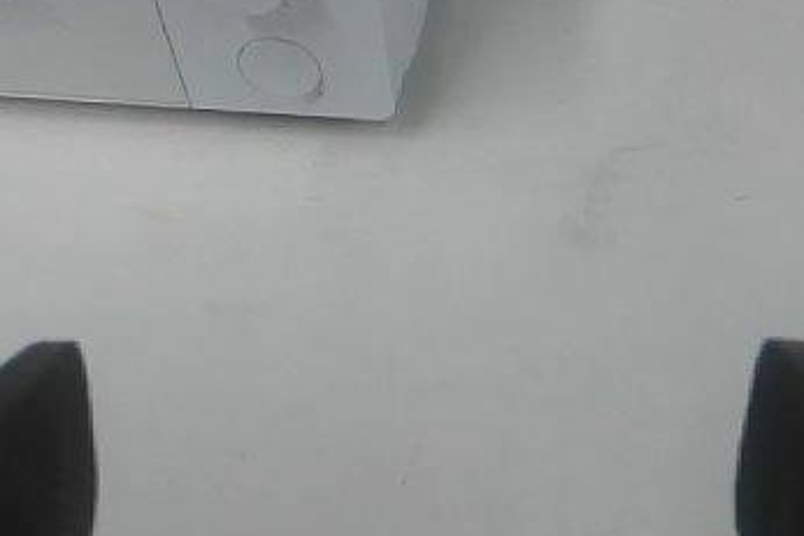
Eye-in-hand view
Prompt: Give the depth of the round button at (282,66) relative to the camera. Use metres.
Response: 0.485 metres

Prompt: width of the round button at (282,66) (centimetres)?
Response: 3.5 centimetres

